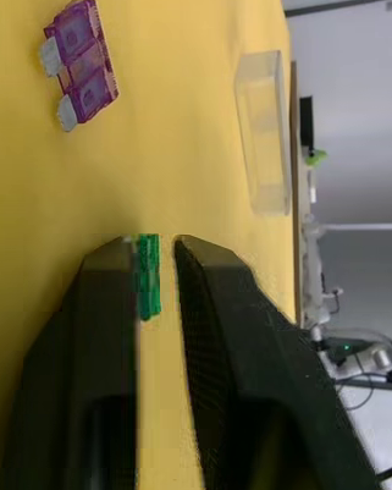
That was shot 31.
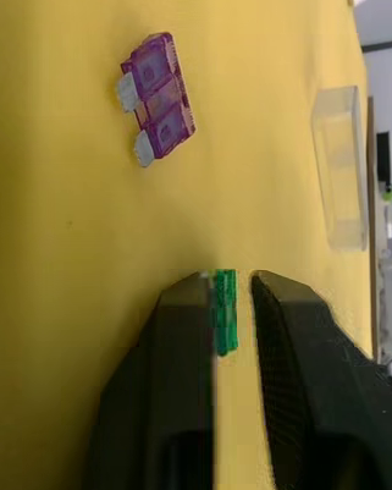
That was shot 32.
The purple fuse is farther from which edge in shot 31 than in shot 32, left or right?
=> right
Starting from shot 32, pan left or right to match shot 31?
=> right
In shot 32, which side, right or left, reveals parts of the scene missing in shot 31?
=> left
